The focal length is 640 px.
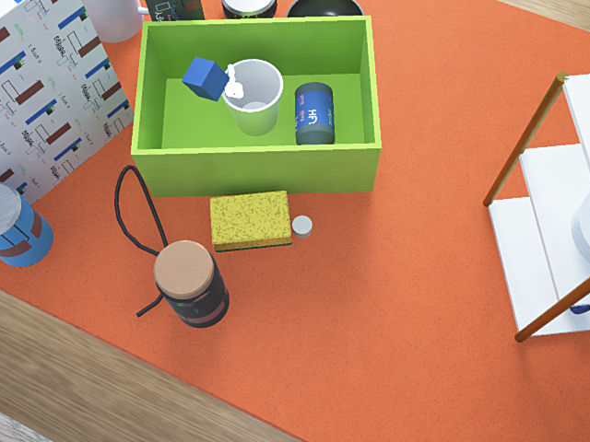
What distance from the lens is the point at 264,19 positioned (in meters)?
0.841

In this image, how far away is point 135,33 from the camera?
3.233ft

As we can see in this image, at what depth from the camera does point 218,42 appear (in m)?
0.875

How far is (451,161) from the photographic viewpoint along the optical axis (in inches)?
34.91

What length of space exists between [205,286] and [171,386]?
38.14 inches

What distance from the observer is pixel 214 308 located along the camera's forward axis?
2.453ft

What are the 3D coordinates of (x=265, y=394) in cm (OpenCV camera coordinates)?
(-3.5, 20.9, 76.9)

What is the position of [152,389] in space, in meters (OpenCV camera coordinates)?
(-0.349, 0.412, 1.568)

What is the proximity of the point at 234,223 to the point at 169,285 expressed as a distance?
0.166 meters

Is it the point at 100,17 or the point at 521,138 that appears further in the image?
the point at 100,17

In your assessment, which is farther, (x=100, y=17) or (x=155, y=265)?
(x=100, y=17)

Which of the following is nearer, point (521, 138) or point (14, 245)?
point (521, 138)

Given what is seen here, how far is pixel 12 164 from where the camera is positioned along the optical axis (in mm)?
793

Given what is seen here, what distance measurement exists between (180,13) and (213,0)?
0.584ft

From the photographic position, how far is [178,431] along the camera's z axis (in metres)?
1.528

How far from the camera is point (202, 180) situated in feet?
2.723

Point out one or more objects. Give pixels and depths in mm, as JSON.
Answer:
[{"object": "cap", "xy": [301, 226], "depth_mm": 837}, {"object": "cup", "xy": [255, 96], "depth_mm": 915}, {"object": "bottle", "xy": [314, 114], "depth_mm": 856}]

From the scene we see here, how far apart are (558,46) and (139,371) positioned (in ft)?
3.896
